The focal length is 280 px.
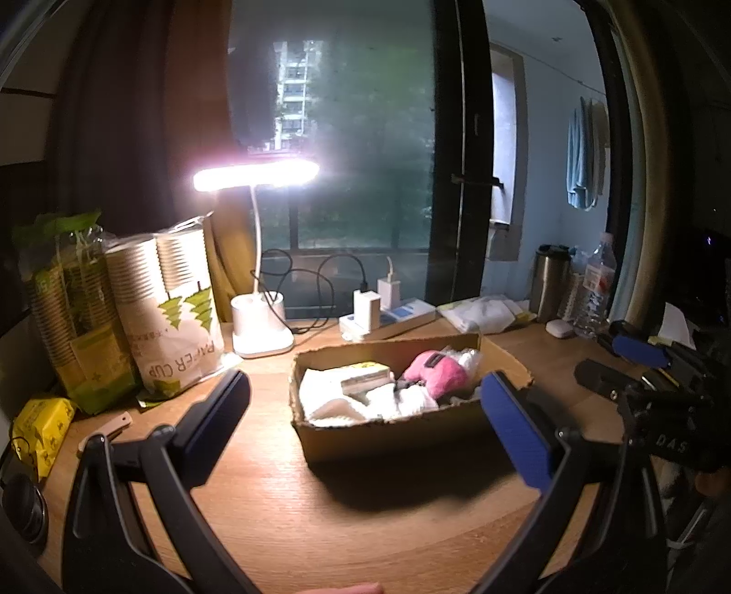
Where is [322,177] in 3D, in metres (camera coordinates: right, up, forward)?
(-0.086, 0.255, 0.570)

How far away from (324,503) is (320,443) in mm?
62

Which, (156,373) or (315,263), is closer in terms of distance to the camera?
(156,373)

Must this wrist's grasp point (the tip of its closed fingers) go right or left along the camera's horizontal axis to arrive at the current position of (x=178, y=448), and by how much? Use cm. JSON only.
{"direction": "left", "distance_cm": 5.4}

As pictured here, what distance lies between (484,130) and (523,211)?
6.260 ft

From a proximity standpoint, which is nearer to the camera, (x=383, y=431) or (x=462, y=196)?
(x=383, y=431)

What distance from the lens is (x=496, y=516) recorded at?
0.583ft

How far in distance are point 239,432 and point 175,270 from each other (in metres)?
0.214

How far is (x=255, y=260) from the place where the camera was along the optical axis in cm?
46.4

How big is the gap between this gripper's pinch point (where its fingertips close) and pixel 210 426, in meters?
0.075

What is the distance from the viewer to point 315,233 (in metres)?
0.617

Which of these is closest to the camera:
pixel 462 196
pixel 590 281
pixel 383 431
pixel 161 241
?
pixel 383 431

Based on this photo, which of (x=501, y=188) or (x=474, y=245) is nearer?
(x=474, y=245)

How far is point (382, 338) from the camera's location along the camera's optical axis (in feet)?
1.609

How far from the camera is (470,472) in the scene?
233mm

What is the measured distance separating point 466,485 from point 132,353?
1.399ft

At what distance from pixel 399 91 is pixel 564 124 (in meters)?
2.389

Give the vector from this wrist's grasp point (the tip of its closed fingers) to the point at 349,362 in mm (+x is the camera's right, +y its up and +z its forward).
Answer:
(-16, -51, 219)

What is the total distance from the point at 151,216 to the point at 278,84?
378 mm

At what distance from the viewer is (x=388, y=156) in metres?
0.580

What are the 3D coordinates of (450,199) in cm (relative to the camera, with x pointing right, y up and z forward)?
(21.3, 23.0, 62.9)

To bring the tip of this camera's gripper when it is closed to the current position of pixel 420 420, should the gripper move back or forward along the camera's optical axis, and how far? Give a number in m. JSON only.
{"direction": "forward", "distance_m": 0.106}

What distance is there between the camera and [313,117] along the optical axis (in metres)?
0.509

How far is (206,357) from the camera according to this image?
1.140 feet

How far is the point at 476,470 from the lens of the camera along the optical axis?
0.235 meters

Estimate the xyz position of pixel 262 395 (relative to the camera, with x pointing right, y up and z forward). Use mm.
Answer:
(-135, -135, 342)

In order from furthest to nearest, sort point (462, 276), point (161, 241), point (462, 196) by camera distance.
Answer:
point (462, 276), point (462, 196), point (161, 241)
